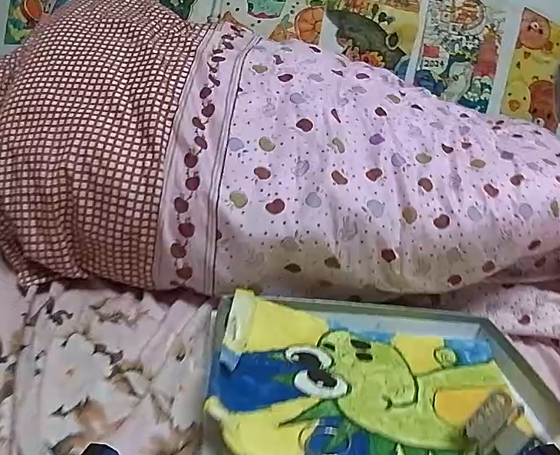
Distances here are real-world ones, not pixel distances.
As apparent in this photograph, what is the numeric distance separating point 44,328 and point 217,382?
8.32 inches

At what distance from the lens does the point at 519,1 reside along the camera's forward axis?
3.898 feet

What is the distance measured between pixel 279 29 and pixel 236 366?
94.0 cm

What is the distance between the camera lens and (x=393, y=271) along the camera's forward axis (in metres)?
0.526

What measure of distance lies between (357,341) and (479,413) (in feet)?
0.602

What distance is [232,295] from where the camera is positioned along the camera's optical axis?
0.525m

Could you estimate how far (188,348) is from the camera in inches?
18.10

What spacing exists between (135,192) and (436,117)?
40.9 cm

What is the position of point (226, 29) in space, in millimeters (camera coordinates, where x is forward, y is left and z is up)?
(689, 86, 312)

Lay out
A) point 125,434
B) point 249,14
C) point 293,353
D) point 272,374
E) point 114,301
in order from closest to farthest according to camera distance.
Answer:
point 125,434, point 272,374, point 293,353, point 114,301, point 249,14

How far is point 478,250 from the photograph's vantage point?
52.0 centimetres

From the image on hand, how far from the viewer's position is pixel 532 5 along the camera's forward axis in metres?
1.198

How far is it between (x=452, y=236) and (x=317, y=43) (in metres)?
0.820

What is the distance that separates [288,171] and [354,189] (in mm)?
75

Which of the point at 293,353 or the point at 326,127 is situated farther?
the point at 326,127

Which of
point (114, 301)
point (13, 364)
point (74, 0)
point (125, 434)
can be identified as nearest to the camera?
point (125, 434)

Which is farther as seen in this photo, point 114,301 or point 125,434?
point 114,301

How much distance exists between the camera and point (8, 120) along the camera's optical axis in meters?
0.501

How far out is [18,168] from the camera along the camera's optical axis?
1.596 feet

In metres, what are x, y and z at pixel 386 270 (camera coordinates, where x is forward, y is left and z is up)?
(0.528, -0.121, -0.048)

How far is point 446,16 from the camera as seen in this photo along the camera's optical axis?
3.876 ft

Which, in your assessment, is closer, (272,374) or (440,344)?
(272,374)

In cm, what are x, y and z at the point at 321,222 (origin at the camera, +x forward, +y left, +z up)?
(50.1, -4.3, 0.6)
